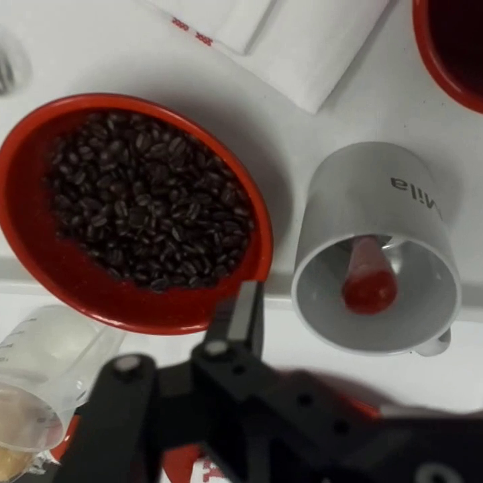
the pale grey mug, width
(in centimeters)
~7.5 cm

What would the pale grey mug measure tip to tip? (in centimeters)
~12.0 cm

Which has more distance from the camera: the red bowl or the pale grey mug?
the red bowl

